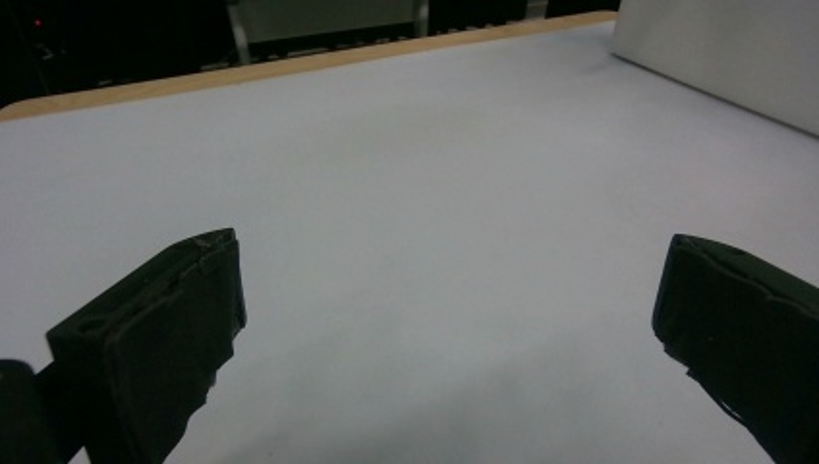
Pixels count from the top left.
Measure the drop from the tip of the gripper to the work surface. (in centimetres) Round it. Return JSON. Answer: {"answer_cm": 7}
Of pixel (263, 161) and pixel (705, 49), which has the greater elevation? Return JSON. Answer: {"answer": "pixel (705, 49)"}
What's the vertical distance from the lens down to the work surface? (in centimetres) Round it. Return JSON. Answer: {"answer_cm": 16}
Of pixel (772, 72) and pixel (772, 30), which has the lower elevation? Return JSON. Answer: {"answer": "pixel (772, 72)"}
